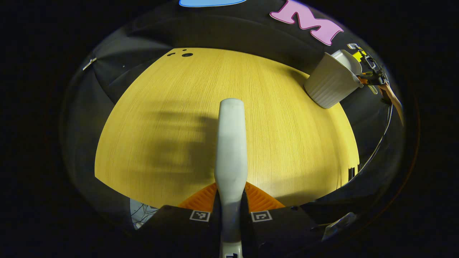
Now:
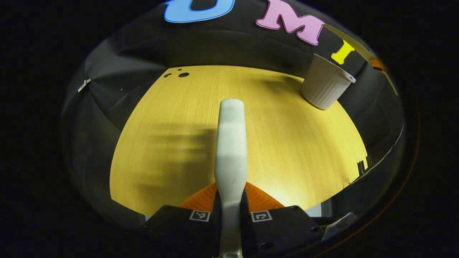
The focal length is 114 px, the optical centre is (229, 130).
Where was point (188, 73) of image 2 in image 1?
[191, 54]
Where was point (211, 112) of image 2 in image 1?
[208, 90]
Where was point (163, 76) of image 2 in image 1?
[167, 55]
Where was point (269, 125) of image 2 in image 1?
[266, 113]
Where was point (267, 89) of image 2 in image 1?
[270, 79]
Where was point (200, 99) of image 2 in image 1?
[199, 79]
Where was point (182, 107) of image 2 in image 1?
[179, 85]
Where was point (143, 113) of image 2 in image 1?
[139, 89]
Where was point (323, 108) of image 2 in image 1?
[325, 106]
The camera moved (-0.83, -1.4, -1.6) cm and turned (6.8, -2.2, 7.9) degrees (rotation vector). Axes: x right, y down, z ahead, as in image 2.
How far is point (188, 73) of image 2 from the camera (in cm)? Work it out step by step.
Match in image 1: (191, 54)
Lens distortion: too large to triangulate
Depth ≈ 48.3 cm
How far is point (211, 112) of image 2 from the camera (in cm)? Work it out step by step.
Match in image 1: (208, 90)
Lens distortion: too large to triangulate
Depth ≈ 32.3 cm
